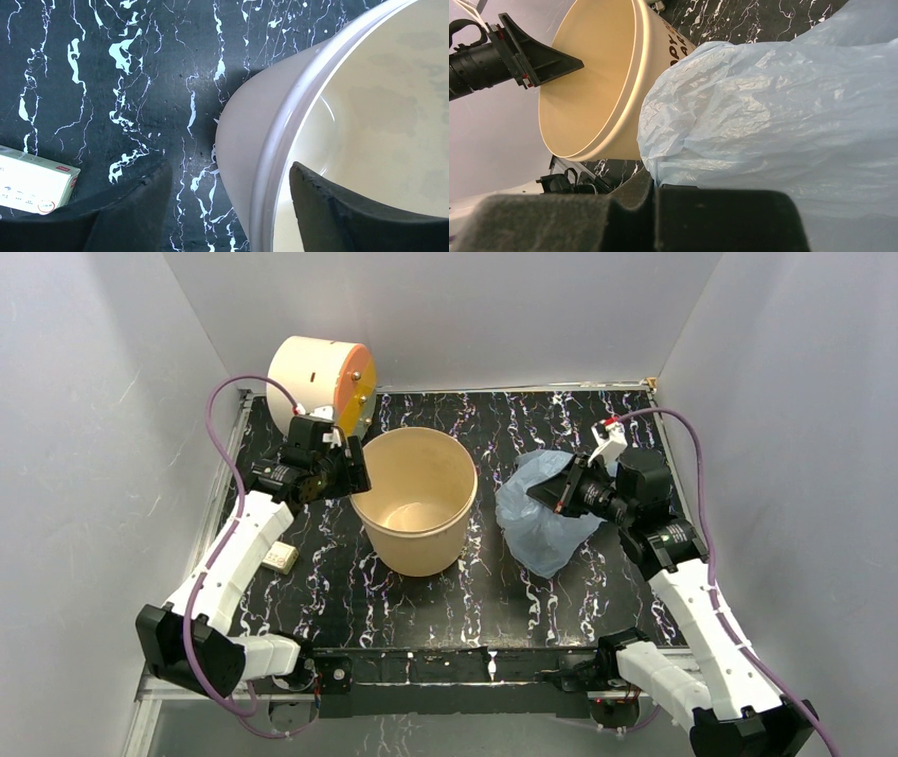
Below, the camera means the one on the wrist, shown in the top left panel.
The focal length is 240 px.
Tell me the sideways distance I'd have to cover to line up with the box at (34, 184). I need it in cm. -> left by 22.0cm
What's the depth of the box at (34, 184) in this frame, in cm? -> approx. 26.7cm
